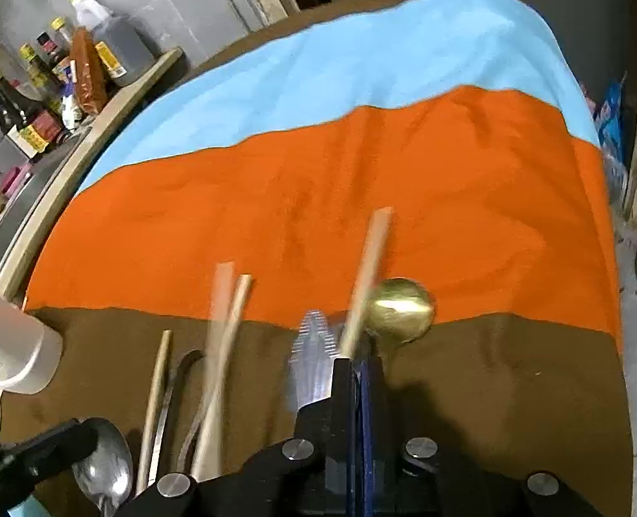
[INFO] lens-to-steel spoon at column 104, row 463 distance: 15.6 centimeters
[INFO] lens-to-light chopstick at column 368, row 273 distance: 17.4 centimeters
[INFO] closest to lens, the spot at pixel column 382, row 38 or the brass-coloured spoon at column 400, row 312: the brass-coloured spoon at column 400, row 312
